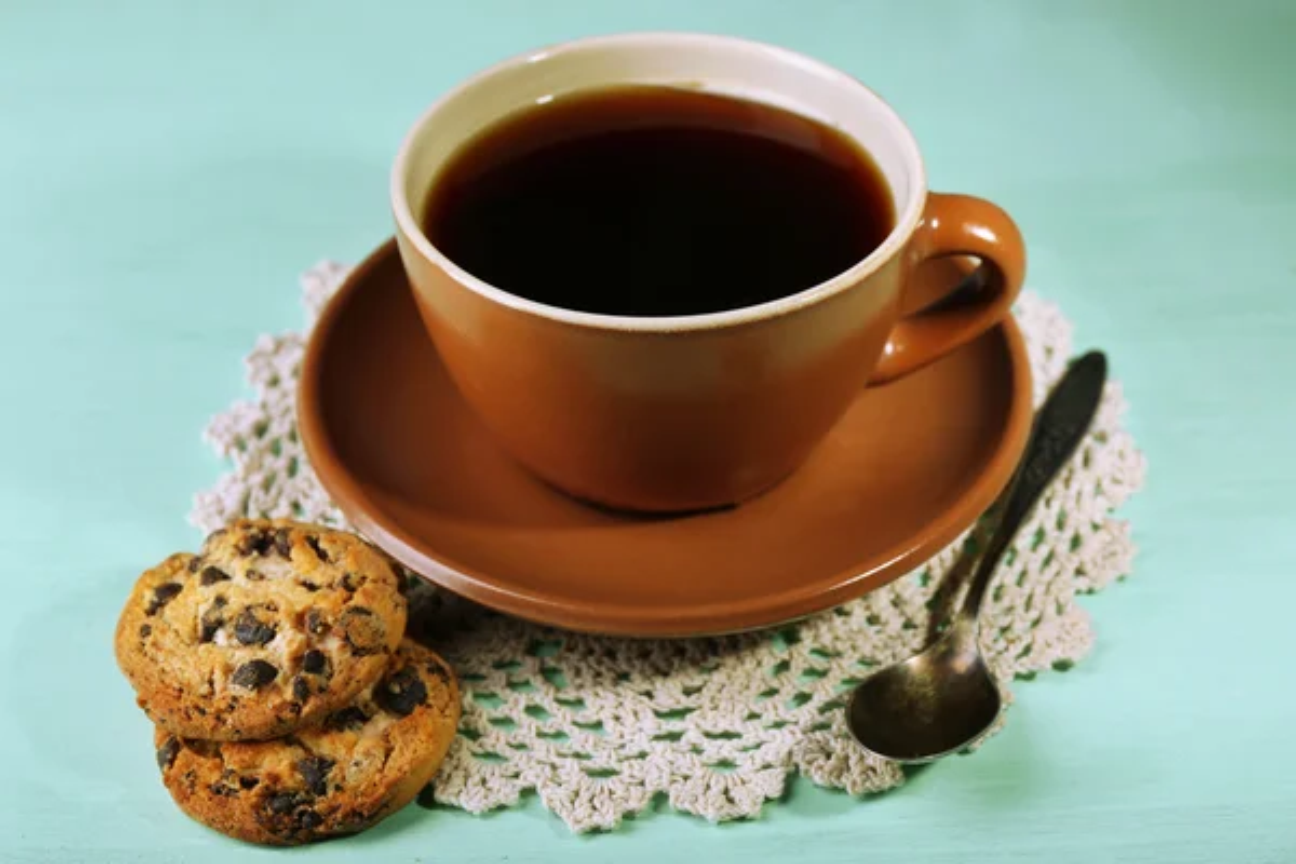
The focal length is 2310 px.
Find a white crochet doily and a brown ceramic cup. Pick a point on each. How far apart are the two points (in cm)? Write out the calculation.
White crochet doily: pixel (703, 685), depth ≈ 47.3 cm
Brown ceramic cup: pixel (711, 361), depth ≈ 43.9 cm
Gap in the image plane ≈ 6.5 cm
Depth gap = 47.3 - 43.9 = 3.4 cm
Total distance = √(gap in the image plane² + depth gap²) = √(6.5² + 3.4²) = 7.3 cm
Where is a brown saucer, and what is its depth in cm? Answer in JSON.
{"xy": [649, 560], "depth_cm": 46.7}
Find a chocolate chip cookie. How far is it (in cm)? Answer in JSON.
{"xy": [322, 761], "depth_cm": 43.8}
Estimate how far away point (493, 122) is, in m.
0.497
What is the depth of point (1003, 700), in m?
0.472
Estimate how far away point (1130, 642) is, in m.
0.492
